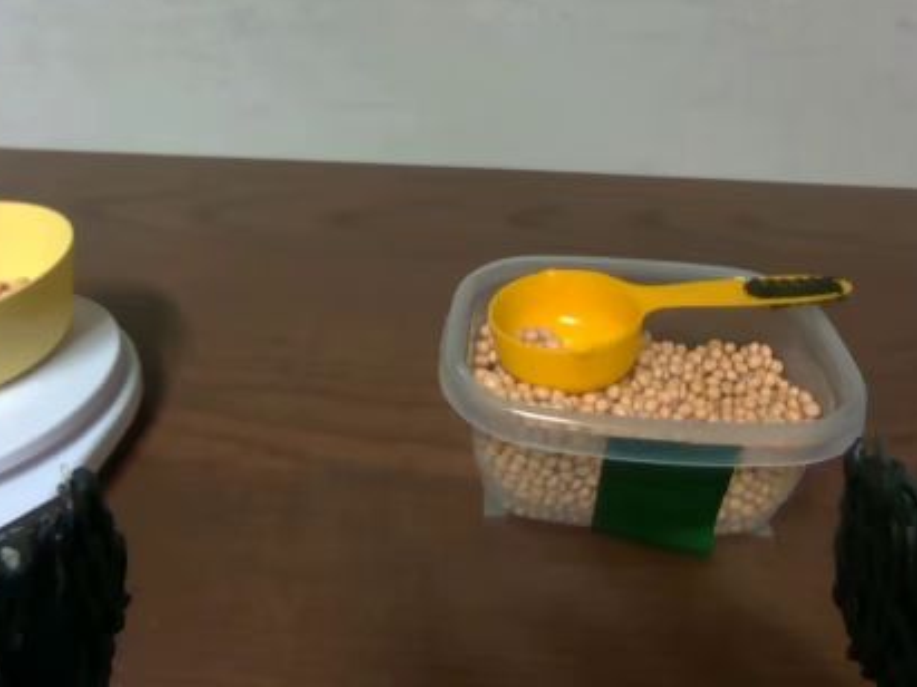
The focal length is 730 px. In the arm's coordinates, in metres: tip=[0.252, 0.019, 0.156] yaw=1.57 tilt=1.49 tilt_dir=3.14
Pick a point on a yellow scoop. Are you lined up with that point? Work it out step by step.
Yellow scoop: at (587, 306)
Going straight down, the gripper lands: below the image
Error right in the image ≈ 0.058 m
Error up in the image ≈ 0.211 m
Image right, in the arm's axes = (cos(yaw), sin(yaw)) = (cos(1.57), sin(1.57)) = (0.001, 1.000)
Image up, in the arm's axes = (-sin(yaw), cos(yaw)) = (-1.000, 0.001)
Move = error right × image right + error up × image up = 0.058 × (0.001, 1.000) + 0.211 × (-1.000, 0.001) = (-0.211, 0.058) m
New position = tip + move = (0.252, 0.019) + (-0.211, 0.058) = (0.041, 0.077) m
Length of the move = √((-0.211)² + 0.058²) = 0.219 m
Lined up (within 0.02 m)? 0.219 ≥ 0.02, so no
